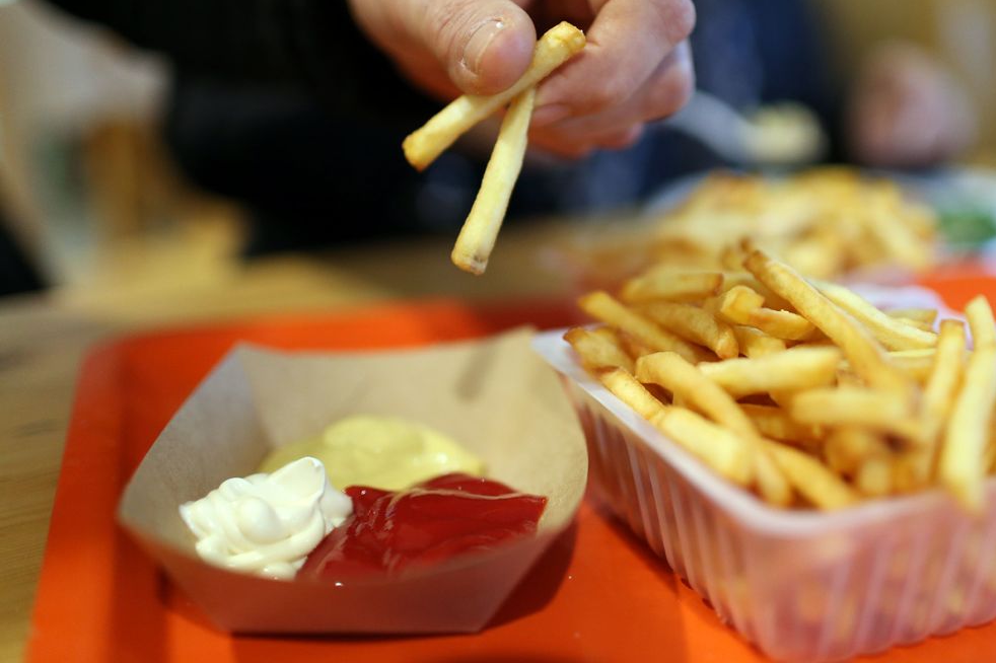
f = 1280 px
physical length of the red ketchup blob at 420,527 (centimeters) ... 6.9
max dimension of the white mayonnaise swirl at 267,518 (centimeters) ... 4.5
